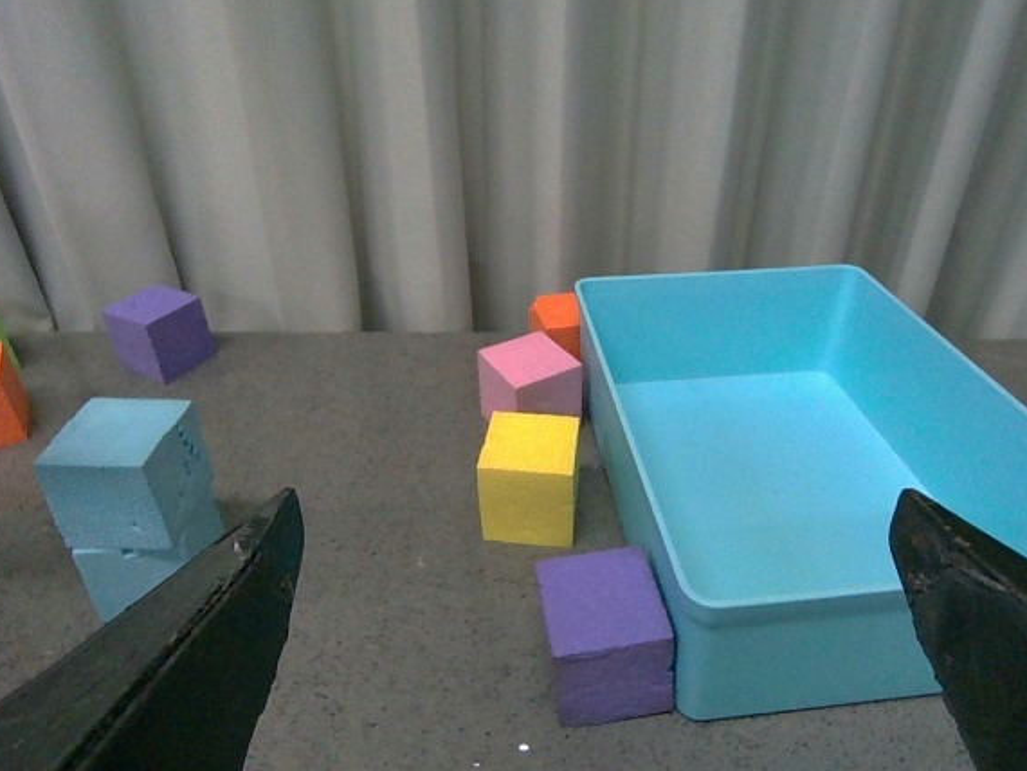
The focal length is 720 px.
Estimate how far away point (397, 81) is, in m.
0.599
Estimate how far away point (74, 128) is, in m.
0.605
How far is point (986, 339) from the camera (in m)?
0.691
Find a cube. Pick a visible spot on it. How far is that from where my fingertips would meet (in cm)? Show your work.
Where the fingertips would meet: pixel (579, 508), depth ≈ 10.0 cm
Cube: pixel (608, 625), depth ≈ 34.1 cm
Forward = object depth - fingertip depth = 34.1 - 10.0 = 24.1 cm
Right of the fingertips ≈ 3.2 cm
Down from the fingertips ≈ 11.1 cm
Straight-line distance = √(forward² + right² + down²) = √(24.1² + 3.2² + 11.1²) = 26.7 cm
